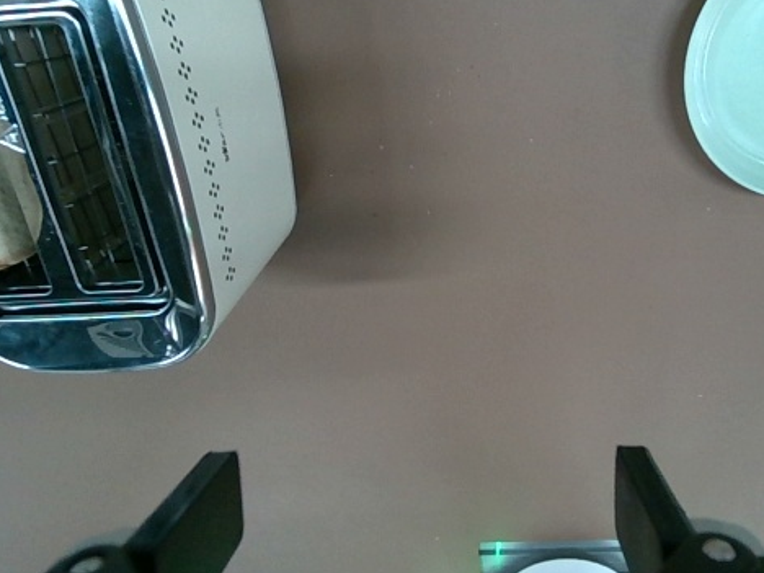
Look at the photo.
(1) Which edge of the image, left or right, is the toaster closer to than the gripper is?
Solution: left
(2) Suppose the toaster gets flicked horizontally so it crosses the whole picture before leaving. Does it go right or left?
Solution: right
